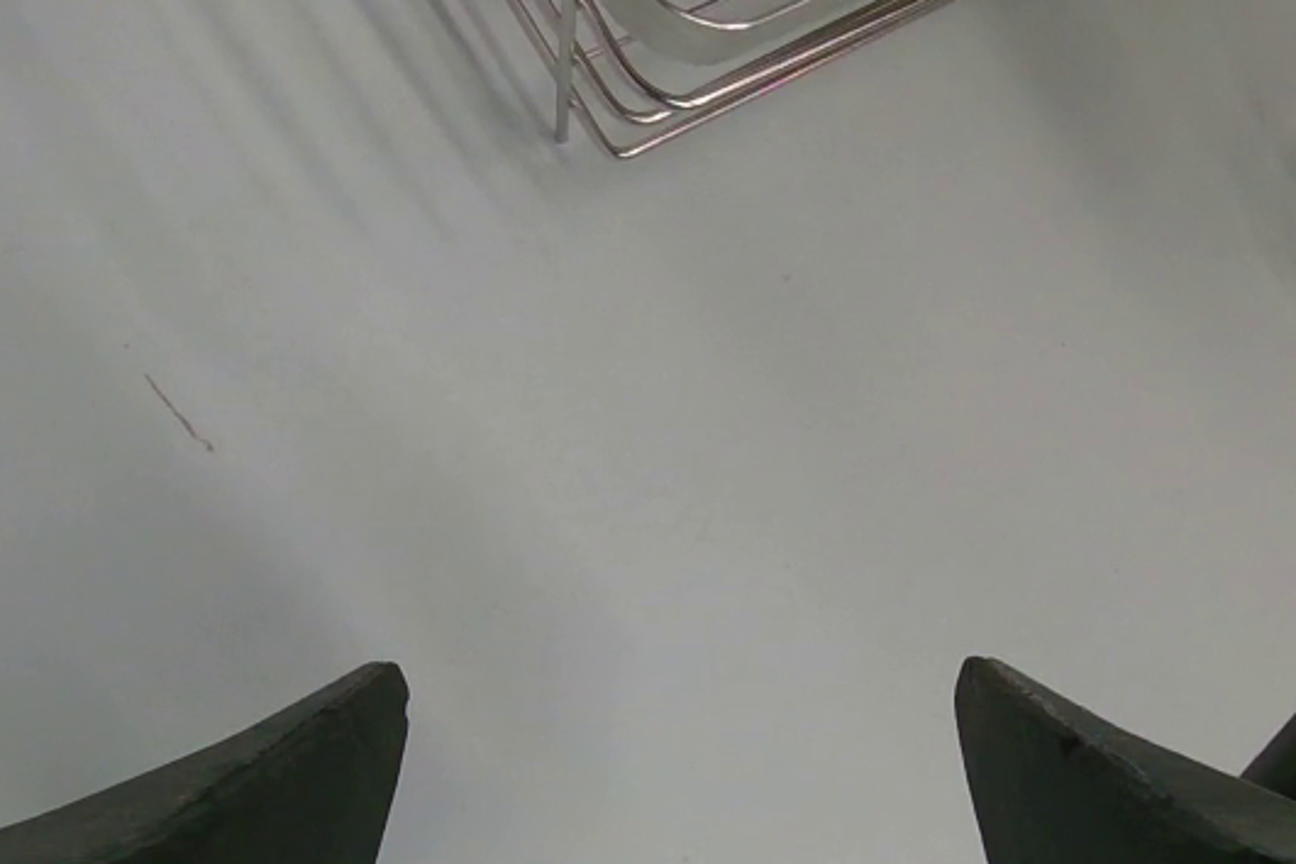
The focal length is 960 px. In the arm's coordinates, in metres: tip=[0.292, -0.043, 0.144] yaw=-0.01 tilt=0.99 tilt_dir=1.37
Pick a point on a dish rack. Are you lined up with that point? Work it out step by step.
Dish rack: at (645, 64)
Going straight down, the gripper lands at: (552, 669)
Offset right in the picture: about 0.026 m
Offset up in the picture: about 0.189 m
Picture right, in the arm's axes = (cos(yaw), sin(yaw)) = (cos(-0.01), sin(-0.01)) = (1.000, -0.010)
Picture up, in the arm's axes = (-sin(yaw), cos(yaw)) = (0.010, 1.000)
Move = offset right * picture right + offset up * picture up = 0.026 * (1.000, -0.010) + 0.189 * (0.010, 1.000) = (0.028, 0.189) m
Target = tip + move = (0.292, -0.043) + (0.028, 0.189) = (0.320, 0.146) m
Distance to move = sqrt(0.028^2 + 0.189^2) = 0.191 m
Lined up (within 0.02 m)? 0.191 >= 0.02, so no
